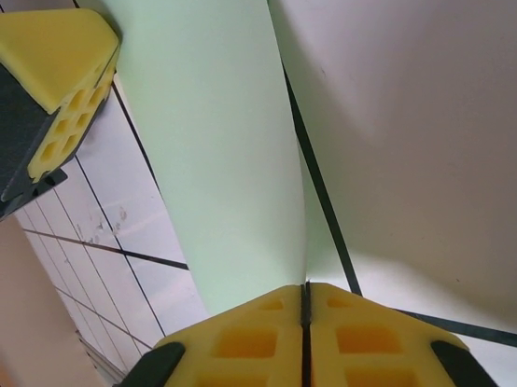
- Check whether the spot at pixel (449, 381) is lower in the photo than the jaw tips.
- Yes
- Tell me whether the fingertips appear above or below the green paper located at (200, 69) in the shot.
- Below
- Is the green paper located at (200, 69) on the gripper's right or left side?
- Left
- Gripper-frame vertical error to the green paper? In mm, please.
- Up: 48 millimeters
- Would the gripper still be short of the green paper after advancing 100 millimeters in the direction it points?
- No
